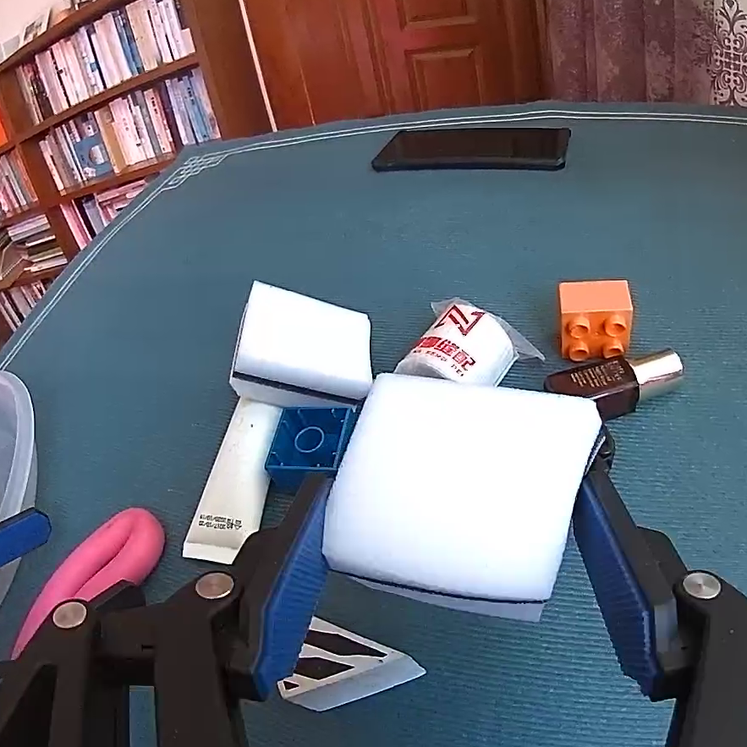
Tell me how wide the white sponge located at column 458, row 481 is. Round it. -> 5 centimeters
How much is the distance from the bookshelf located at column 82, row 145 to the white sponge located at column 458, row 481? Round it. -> 169 centimeters
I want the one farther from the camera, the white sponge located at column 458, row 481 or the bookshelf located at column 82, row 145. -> The bookshelf
